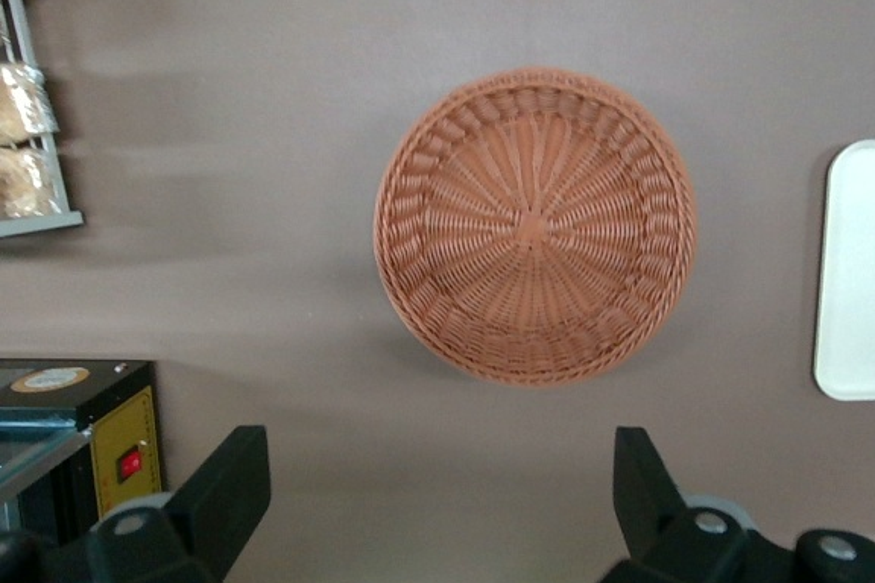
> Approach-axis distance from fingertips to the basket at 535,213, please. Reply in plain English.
Ignoring sideways offset, the basket at 535,213 is ahead of the fingertips along the gripper's axis by 424 mm.
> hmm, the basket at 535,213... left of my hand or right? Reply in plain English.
To bring the tool in line with the basket at 535,213, nudge it right.
